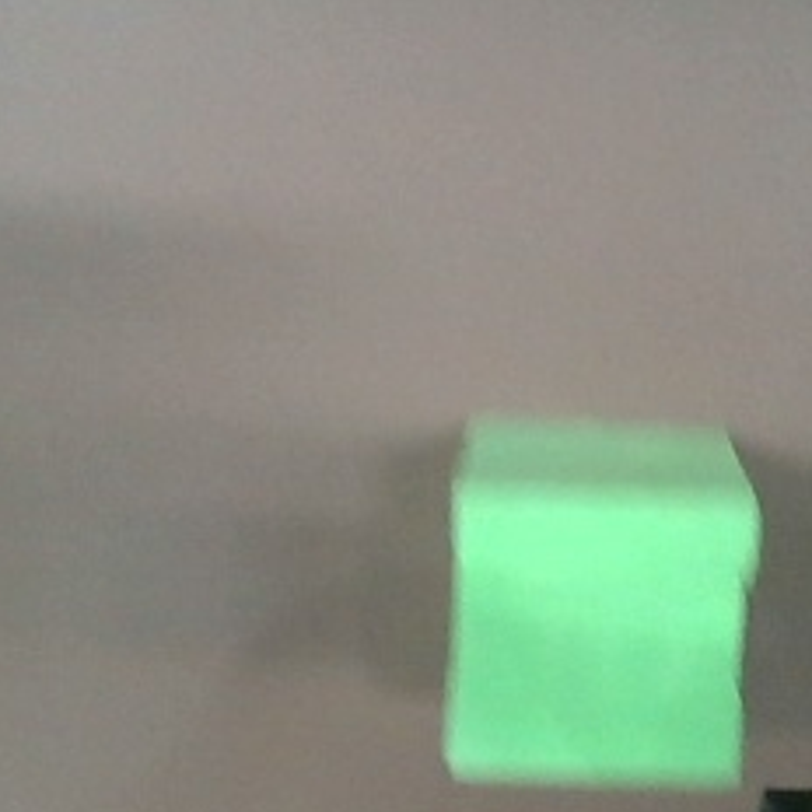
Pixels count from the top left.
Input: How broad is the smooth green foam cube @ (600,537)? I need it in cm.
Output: 5.6 cm
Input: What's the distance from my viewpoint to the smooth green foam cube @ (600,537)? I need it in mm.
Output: 266 mm
